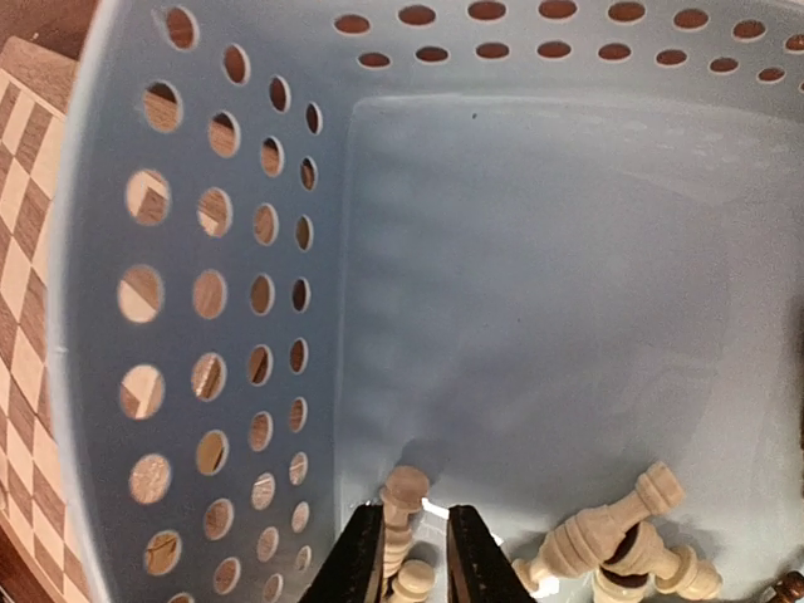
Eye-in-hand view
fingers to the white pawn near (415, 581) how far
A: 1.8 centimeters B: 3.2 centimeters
B: 3.2 centimeters

